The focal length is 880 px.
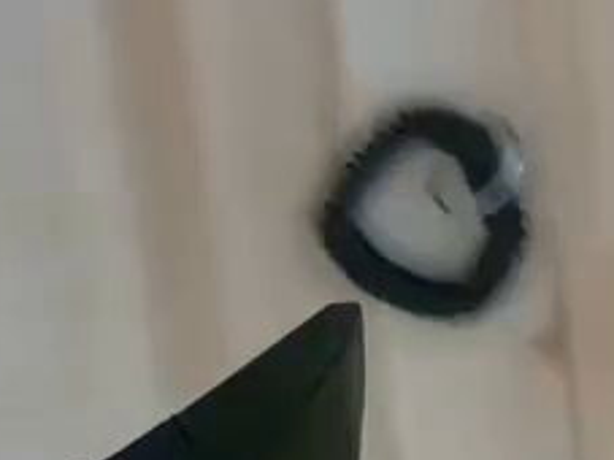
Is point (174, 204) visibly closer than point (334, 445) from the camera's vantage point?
No

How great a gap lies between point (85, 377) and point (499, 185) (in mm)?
132

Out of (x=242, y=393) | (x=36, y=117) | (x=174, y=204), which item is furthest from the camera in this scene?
(x=36, y=117)

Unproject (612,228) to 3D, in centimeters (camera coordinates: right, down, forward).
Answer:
(6.7, 0.0, 18.4)

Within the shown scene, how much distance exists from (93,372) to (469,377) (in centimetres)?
11.1

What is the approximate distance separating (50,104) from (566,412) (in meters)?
0.17

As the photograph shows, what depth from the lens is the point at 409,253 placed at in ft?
0.69

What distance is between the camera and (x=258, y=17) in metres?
0.23

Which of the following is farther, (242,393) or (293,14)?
(293,14)

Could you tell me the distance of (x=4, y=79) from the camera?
0.887 feet

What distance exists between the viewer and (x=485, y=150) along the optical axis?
0.20m

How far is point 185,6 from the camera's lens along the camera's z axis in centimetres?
23.8

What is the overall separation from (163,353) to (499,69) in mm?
118

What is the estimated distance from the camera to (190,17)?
0.24 meters

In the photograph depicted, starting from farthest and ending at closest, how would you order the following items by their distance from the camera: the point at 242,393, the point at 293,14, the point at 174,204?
1. the point at 174,204
2. the point at 293,14
3. the point at 242,393

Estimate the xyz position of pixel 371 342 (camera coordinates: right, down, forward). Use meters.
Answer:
(0.017, 0.027, 0.216)

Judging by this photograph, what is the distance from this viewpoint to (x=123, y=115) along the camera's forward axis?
0.820ft

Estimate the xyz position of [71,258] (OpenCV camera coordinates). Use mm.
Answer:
(-63, 8, 261)

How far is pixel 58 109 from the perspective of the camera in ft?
0.86

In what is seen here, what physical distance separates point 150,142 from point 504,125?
0.325ft

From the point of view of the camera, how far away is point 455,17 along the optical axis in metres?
0.20

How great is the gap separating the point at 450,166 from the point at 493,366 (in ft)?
0.16

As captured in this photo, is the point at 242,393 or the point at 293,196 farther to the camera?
the point at 293,196
